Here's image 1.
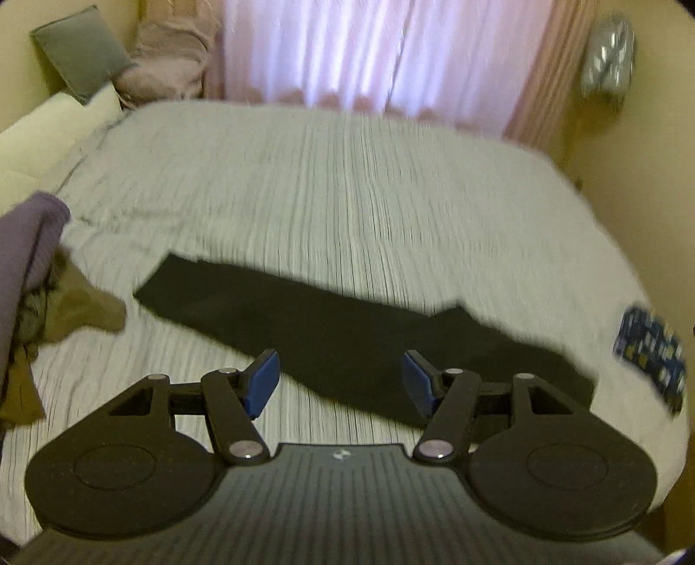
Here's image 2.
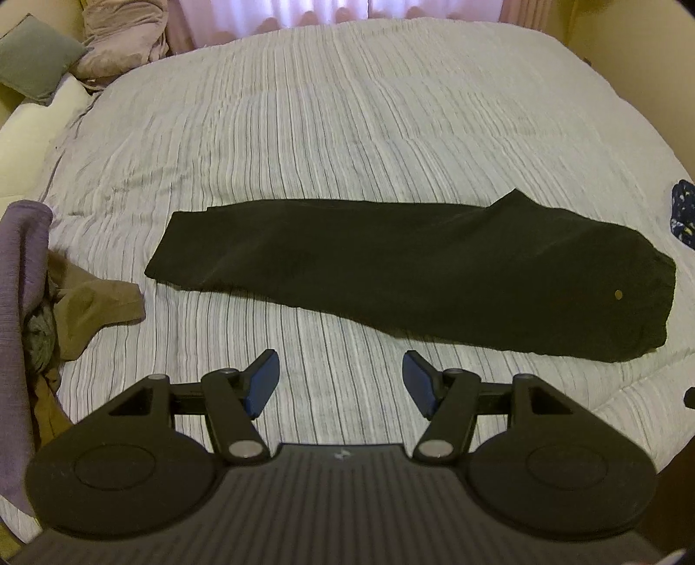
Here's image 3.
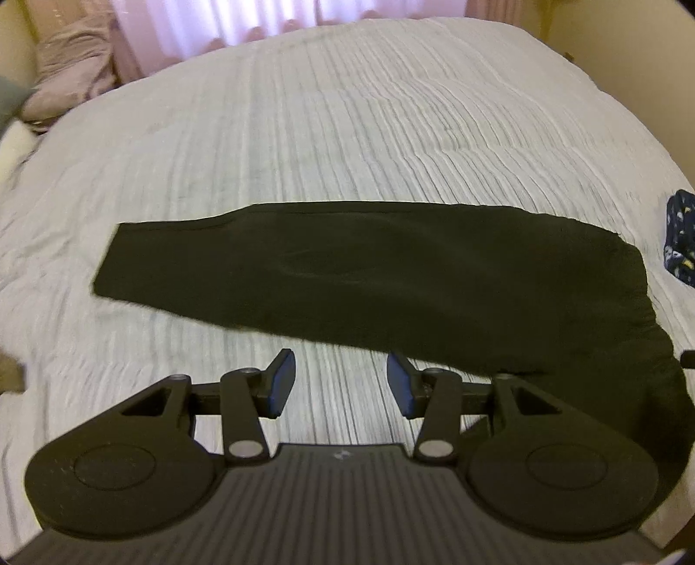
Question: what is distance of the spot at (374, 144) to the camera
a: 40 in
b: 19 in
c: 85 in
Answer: b

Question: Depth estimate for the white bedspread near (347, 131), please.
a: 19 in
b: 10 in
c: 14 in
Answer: a

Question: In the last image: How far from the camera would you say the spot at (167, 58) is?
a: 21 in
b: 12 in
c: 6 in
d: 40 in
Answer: d

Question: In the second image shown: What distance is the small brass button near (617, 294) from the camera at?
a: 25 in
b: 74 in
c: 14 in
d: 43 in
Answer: c

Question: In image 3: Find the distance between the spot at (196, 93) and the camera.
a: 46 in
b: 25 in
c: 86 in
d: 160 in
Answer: b

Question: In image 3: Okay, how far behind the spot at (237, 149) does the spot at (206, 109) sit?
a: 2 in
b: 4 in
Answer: b

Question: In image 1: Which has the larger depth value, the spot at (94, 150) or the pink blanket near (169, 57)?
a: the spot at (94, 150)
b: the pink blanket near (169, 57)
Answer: b

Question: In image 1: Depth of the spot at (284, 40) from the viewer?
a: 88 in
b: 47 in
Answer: b

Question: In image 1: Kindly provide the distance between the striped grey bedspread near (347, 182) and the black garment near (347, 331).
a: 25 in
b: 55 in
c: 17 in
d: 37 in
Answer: c

